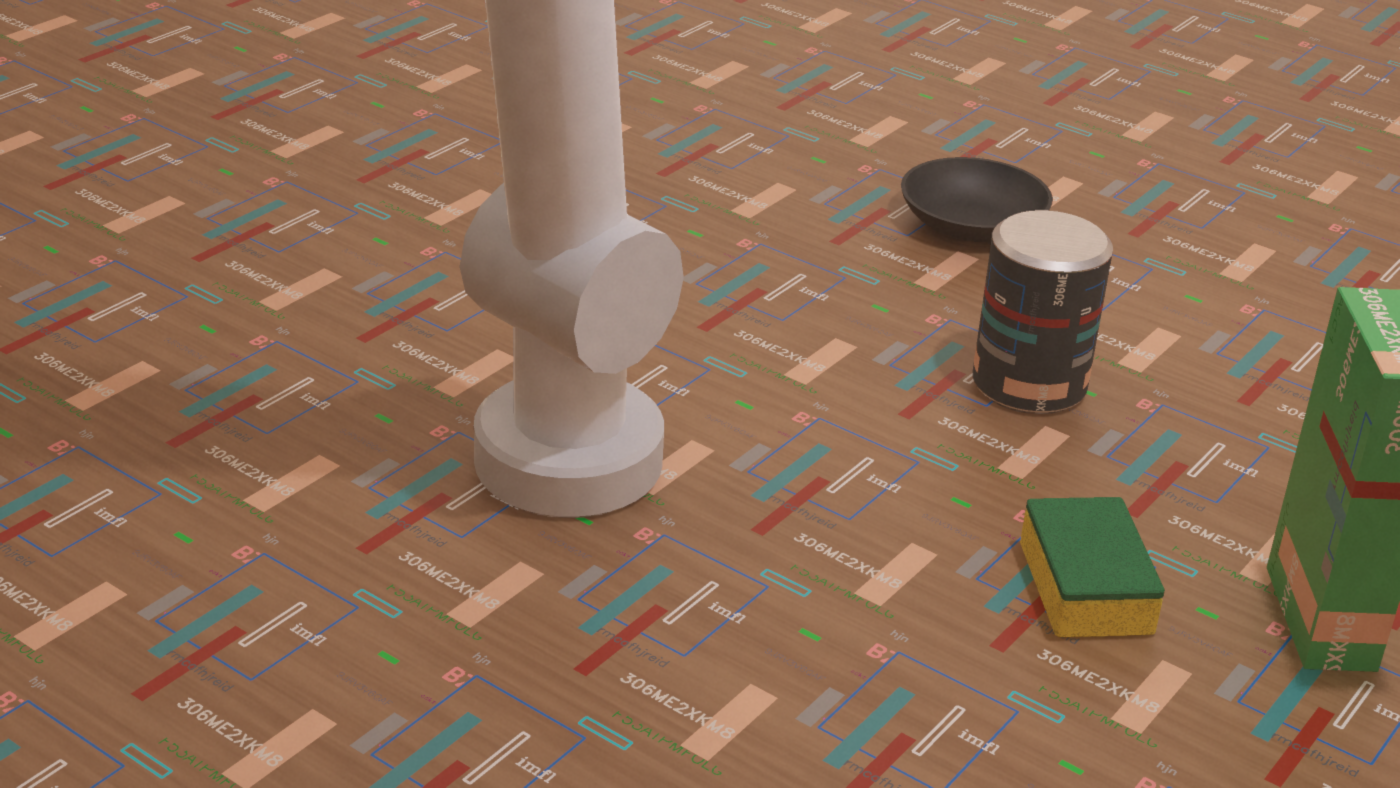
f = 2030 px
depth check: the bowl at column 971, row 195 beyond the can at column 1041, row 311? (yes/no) yes
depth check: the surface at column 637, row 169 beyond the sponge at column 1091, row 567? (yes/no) yes
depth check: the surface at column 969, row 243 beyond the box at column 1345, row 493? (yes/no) yes
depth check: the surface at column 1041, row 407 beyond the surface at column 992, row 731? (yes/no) yes
